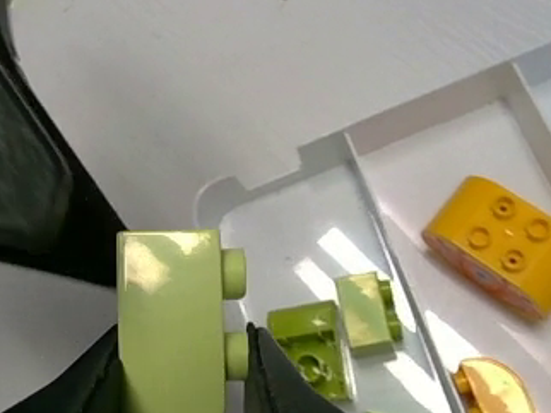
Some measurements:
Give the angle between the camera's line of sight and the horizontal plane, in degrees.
Roughly 66 degrees
